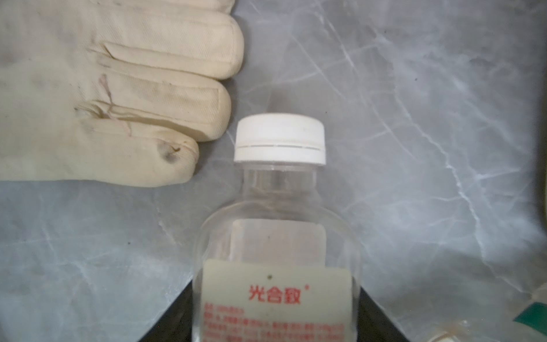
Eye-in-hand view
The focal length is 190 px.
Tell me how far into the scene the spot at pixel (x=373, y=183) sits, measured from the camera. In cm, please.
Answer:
12.9 cm.
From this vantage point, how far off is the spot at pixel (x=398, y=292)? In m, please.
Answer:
0.127 m.
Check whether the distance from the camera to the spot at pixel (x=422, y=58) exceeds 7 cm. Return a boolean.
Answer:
True
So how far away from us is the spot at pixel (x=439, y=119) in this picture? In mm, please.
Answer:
130 mm.
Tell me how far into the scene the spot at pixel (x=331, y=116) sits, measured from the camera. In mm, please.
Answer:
130 mm.
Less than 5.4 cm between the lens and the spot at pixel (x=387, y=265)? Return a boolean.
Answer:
False
